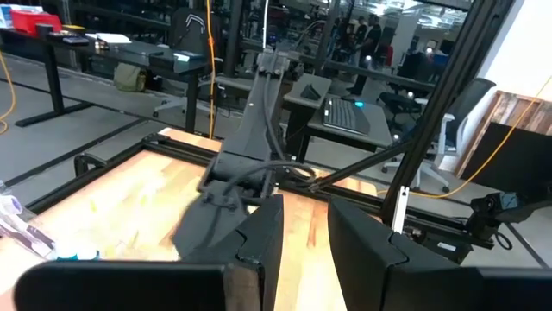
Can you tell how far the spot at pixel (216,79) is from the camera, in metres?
Approximately 1.185 m.
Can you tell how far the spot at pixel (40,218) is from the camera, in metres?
Approximately 0.534 m.
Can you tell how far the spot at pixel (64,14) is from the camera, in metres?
Approximately 3.488 m.
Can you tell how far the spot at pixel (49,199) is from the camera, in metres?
Approximately 0.564 m.
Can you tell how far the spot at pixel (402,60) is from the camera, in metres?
Approximately 3.468 m.
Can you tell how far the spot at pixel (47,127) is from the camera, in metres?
Approximately 2.524 m.
